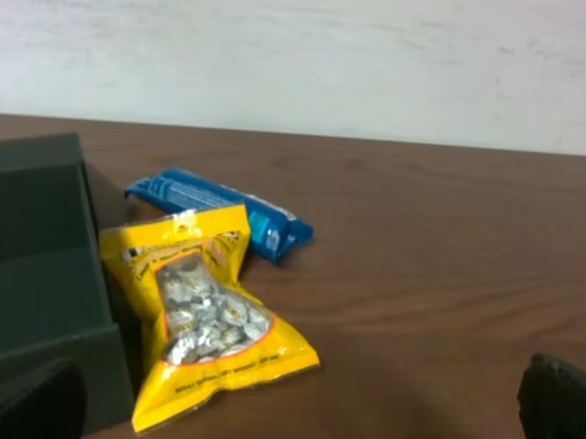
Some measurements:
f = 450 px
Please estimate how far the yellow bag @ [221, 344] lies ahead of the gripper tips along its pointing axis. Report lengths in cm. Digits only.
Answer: 14.3
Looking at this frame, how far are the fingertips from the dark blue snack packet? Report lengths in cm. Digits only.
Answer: 33.6
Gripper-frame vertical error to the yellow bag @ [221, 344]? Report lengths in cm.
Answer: down by 10.6
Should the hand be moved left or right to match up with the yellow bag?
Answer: left
